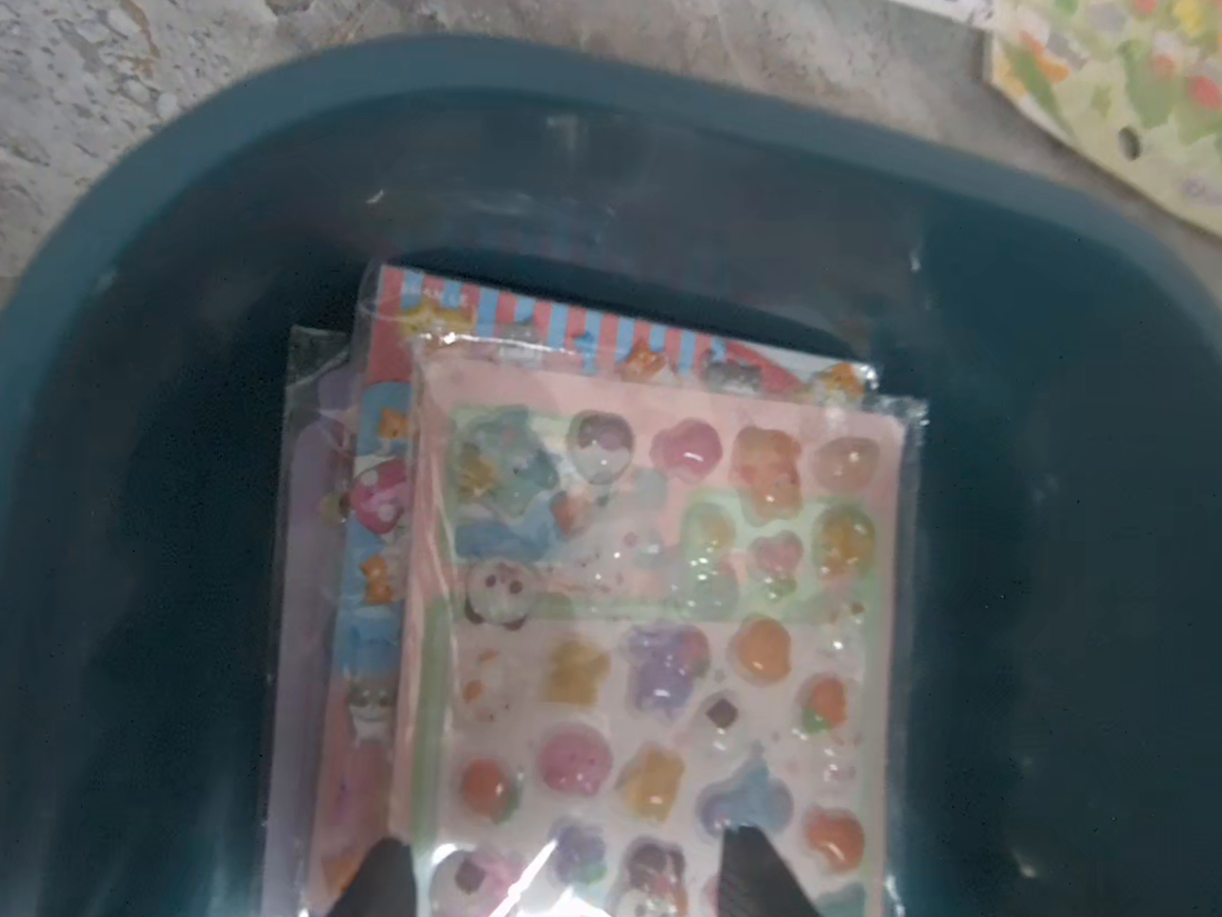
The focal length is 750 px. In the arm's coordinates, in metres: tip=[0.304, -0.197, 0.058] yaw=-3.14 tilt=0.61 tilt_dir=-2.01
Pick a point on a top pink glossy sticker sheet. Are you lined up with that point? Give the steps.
Top pink glossy sticker sheet: at (659, 635)
Going straight down, the gripper lands at: (535, 809)
Error right in the image ~ 0.020 m
Error up in the image ~ 0.023 m
Image right, in the arm's axes = (cos(yaw), sin(yaw)) = (cos(-3.14), sin(-3.14)) = (-1.000, -0.002)
Image up, in the arm's axes = (-sin(yaw), cos(yaw)) = (0.002, -1.000)
Move = error right * image right + error up * image up = 0.020 * (-1.000, -0.002) + 0.023 * (0.002, -1.000) = (-0.020, -0.023) m
New position = tip + move = (0.304, -0.197) + (-0.020, -0.023) = (0.284, -0.220) m
Distance to move = sqrt((-0.020)**2 + (-0.023)**2) = 0.030 m
Lined up (within 0.02 m)? 0.030 >= 0.02, so no
